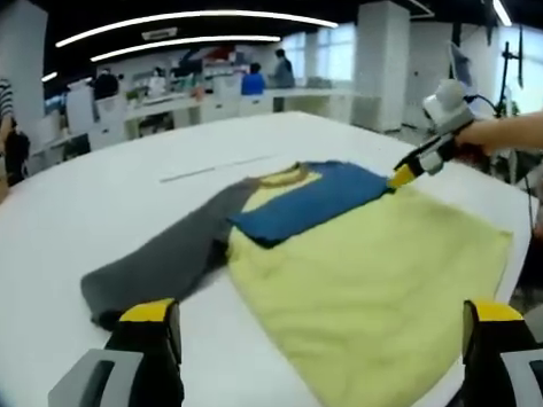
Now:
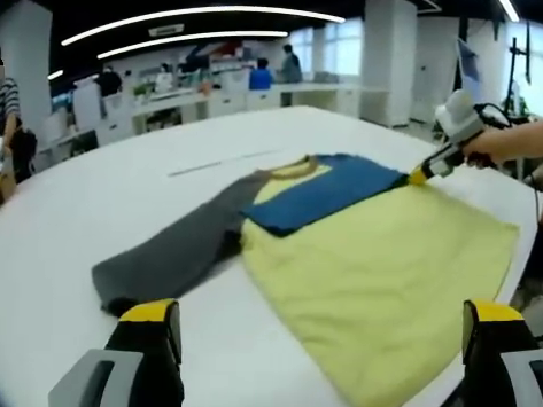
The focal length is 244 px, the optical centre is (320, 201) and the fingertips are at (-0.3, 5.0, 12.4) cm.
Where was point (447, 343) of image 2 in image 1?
[441, 354]
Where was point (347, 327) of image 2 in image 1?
[336, 340]
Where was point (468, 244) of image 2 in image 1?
[461, 252]
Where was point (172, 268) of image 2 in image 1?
[161, 279]
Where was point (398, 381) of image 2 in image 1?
[390, 394]
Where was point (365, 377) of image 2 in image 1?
[353, 390]
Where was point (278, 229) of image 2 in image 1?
[265, 240]
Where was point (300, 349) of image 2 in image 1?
[286, 364]
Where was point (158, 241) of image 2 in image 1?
[148, 250]
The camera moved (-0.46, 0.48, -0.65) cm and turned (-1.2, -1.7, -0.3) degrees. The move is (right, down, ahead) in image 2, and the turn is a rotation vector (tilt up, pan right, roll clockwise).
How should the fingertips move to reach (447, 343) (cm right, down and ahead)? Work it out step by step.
In image 1: (441, 354)
Lens distortion: too large to triangulate
Depth ≈ 17.0 cm
Right of the camera ≈ 11.4 cm
Down from the camera ≈ 12.8 cm
Offset = (right, down, depth) - fingertips = (11.4, 12.8, 17.0) - (-0.3, 5.0, 12.4) = (11.7, 7.8, 4.6) cm
If I closed now, would that point be between the fingertips? no
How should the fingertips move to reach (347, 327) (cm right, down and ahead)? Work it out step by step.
In image 1: (336, 340)
Lens distortion: too large to triangulate
Depth ≈ 19.5 cm
Right of the camera ≈ 2.4 cm
Down from the camera ≈ 11.1 cm
Offset = (right, down, depth) - fingertips = (2.4, 11.1, 19.5) - (-0.3, 5.0, 12.4) = (2.7, 6.1, 7.1) cm
If I closed now, would that point be between the fingertips? no
